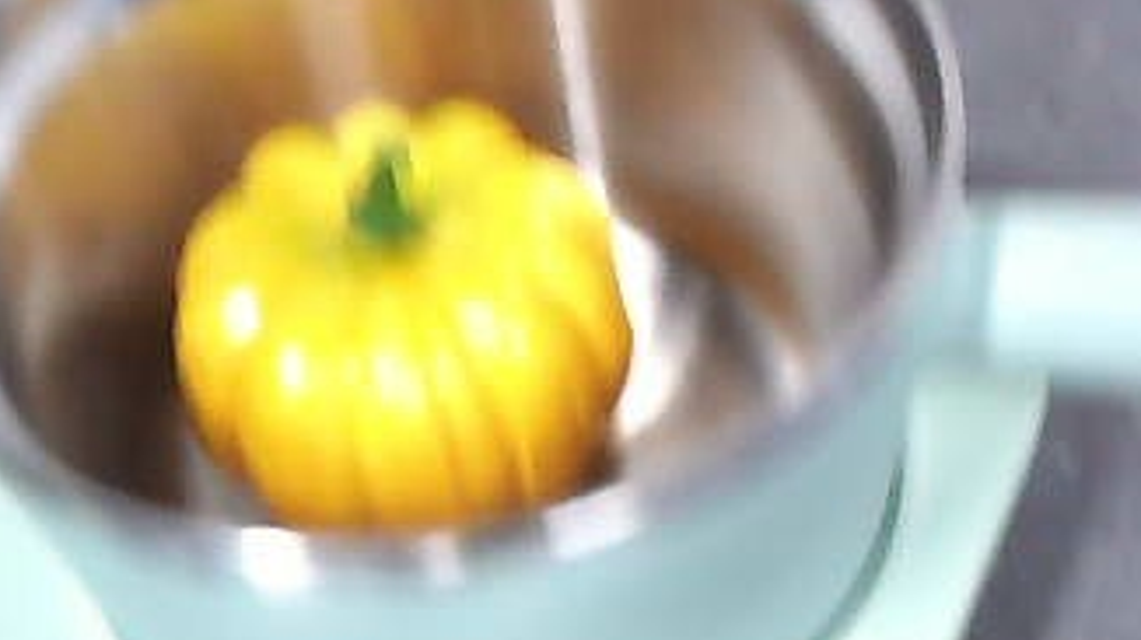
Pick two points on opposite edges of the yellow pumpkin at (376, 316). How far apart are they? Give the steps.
True size ~ 7.4 cm
Opposite edges: (176, 316), (624, 316)
Apparent size = 624 - 176 = 448 px
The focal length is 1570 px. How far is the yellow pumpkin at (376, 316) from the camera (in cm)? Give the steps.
Depth = focal length * true size / apparent size = 1570 * 7.4 / 448 = 25.9 cm
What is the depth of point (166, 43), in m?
0.27
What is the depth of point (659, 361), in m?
0.29
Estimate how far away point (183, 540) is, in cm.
19.6
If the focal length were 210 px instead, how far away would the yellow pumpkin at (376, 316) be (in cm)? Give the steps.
Depth = focal length * true size / apparent size = 210 * 7.4 / 448 = 3.5 cm
